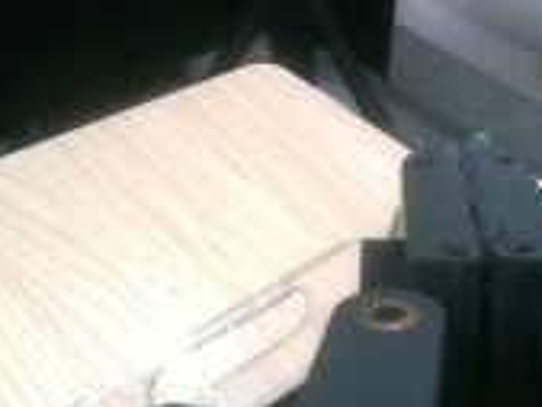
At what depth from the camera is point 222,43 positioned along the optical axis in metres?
1.507

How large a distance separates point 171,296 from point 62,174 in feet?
0.474

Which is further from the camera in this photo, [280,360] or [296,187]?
[296,187]

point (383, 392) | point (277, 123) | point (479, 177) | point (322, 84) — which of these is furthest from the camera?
point (322, 84)

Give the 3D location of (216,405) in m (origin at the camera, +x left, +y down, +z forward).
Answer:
(0.025, 0.099, 0.363)

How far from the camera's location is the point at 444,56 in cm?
185.4

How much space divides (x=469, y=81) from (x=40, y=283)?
1.510 m

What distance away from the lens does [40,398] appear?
1.236ft

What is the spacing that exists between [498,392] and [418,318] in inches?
0.75

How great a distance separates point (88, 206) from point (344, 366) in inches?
17.27

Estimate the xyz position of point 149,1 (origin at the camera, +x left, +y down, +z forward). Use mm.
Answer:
(225, -383, 1354)

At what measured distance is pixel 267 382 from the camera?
0.371m

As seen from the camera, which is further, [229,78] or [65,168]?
[229,78]

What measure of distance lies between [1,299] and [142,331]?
0.284 feet

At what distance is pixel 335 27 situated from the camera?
145.3 centimetres

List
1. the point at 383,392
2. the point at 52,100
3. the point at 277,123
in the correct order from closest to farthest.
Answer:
the point at 383,392 → the point at 277,123 → the point at 52,100

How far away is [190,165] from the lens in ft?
1.679

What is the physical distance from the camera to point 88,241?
1.509ft

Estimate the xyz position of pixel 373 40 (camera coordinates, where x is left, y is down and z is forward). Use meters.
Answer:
(-0.214, -0.341, 1.426)

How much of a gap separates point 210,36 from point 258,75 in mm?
915

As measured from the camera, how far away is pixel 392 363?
63 millimetres

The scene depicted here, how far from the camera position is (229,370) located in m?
0.378

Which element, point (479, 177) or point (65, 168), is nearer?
point (479, 177)
